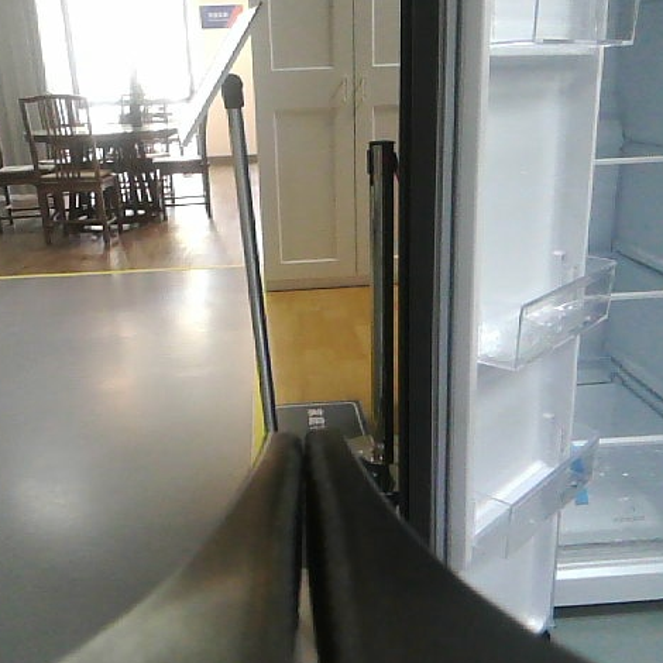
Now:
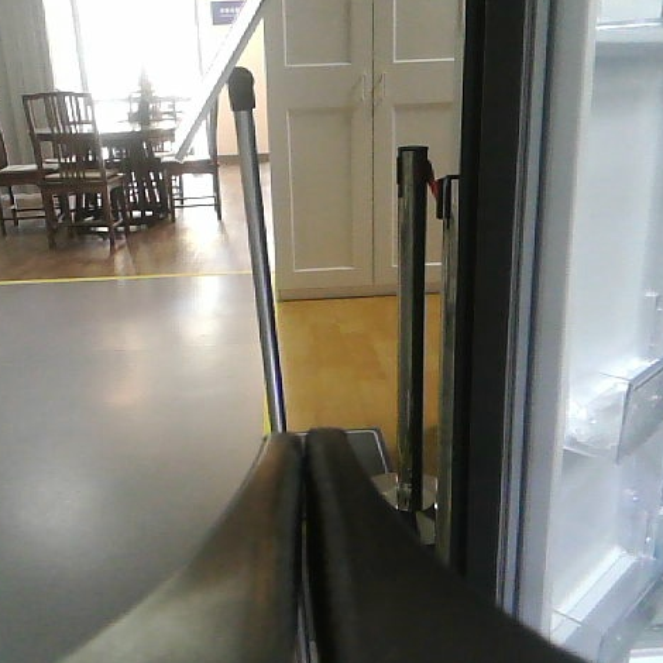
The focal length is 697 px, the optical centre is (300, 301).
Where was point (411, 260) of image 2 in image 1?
[381, 241]
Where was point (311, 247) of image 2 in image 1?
[296, 240]
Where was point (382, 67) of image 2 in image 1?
[363, 70]
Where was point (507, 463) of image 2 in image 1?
[437, 375]
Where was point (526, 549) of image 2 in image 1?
[453, 443]
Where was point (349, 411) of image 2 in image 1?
[331, 386]
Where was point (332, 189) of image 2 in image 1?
[316, 186]
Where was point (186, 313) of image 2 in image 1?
[180, 304]
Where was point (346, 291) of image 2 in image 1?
[330, 282]
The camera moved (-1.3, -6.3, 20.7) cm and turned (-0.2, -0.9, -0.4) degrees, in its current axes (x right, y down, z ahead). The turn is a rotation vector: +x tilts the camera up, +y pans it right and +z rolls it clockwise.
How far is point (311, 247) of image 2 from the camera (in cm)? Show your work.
In image 1: (296, 240)
Lens distortion: small
Without the rotation = (296, 240) rotated by (0.2, 0.9, 0.4) degrees = (307, 238)
Disparity in y = 238 - 247 = -9 px, too small to triangulate
Depth by eye ≈ 353.7 cm
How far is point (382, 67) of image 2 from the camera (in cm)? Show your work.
In image 1: (363, 70)
Lens distortion: small
Without the rotation = (363, 70) rotated by (0.2, 0.9, 0.4) degrees = (376, 67)
Disparity in x = 376 - 382 = -6 px, too small to triangulate
Depth by eye ≈ 324.3 cm
